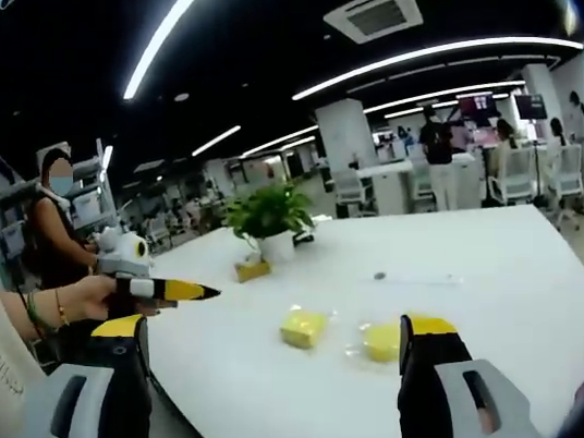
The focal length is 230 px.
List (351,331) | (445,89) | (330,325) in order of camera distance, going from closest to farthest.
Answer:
(351,331), (330,325), (445,89)

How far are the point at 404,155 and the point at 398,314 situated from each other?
18.524 ft

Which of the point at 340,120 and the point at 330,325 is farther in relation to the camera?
the point at 340,120

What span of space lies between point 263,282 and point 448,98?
730.4 centimetres

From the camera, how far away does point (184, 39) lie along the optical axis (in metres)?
1.821

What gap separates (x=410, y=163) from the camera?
10.296 feet

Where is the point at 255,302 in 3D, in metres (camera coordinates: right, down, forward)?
(-0.112, 0.264, 0.689)

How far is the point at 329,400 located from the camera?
11.63 inches

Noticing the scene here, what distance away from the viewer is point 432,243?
72.5 centimetres

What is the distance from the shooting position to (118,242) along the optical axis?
271mm

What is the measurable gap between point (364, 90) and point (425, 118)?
3500 millimetres

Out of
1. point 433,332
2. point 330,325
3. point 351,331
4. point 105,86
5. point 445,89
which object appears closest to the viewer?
point 433,332

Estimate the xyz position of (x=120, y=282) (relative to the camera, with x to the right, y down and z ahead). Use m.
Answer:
(-0.238, 0.091, 0.248)

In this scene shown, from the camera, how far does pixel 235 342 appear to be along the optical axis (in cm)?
50.6

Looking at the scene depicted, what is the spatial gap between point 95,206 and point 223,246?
162.9cm

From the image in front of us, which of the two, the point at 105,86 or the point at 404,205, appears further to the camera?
the point at 404,205

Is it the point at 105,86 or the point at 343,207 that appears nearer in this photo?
the point at 105,86

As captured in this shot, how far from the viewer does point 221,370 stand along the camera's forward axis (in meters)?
0.410

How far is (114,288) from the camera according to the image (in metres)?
0.245

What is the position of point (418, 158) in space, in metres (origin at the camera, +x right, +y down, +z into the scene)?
(1.783, -0.832, 2.795)

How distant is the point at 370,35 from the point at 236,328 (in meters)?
3.179

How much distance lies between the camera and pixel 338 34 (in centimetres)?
241.2

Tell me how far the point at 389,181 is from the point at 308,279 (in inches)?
108.52
